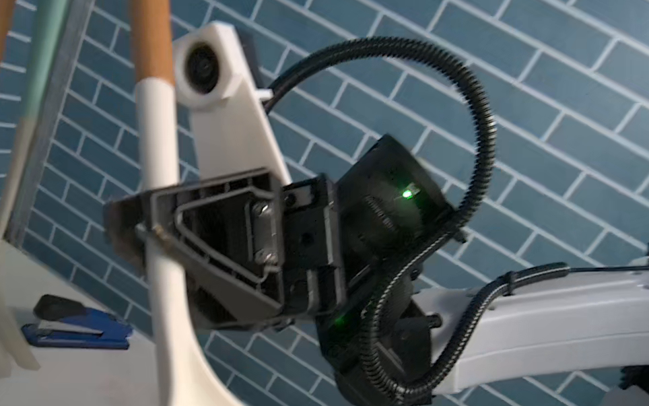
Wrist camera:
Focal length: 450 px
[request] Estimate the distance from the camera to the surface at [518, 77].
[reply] About 66.0 cm
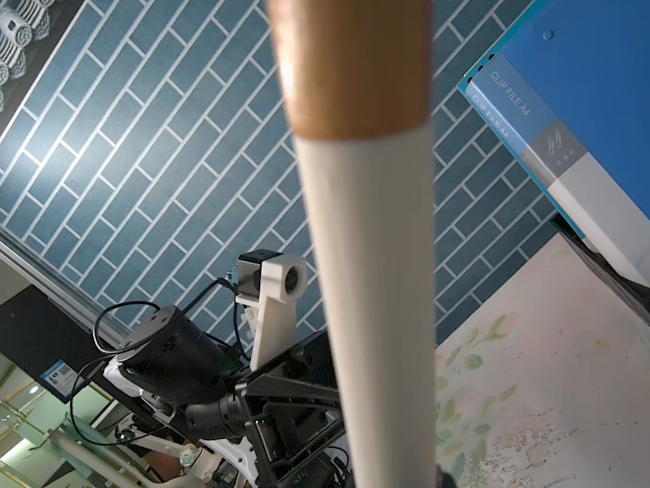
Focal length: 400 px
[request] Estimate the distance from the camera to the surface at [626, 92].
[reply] About 32.7 cm
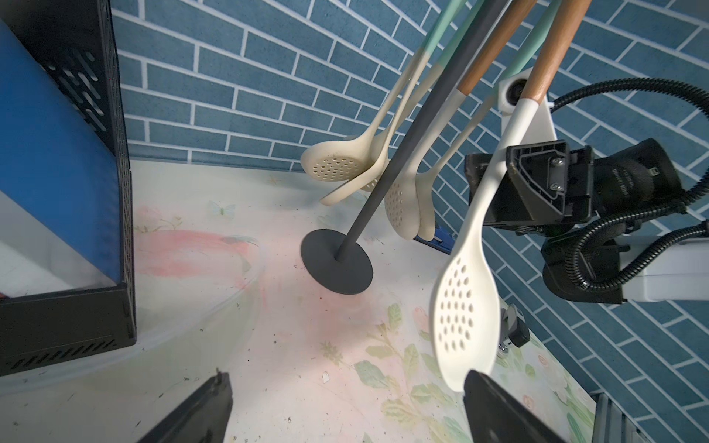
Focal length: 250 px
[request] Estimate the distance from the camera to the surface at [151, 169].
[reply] About 39.3 cm
